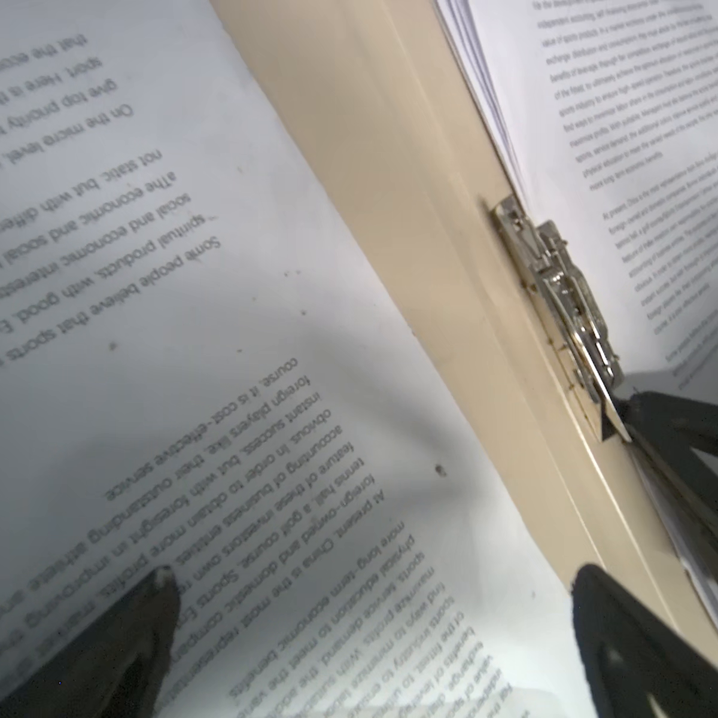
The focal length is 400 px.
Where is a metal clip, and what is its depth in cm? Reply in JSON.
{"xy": [535, 243], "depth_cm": 15.5}
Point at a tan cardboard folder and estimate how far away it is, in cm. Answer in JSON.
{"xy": [351, 63], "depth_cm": 13.7}
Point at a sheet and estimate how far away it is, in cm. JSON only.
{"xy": [116, 370], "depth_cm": 9.7}
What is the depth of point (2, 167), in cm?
9.5
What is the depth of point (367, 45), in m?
0.140
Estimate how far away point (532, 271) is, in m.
0.151
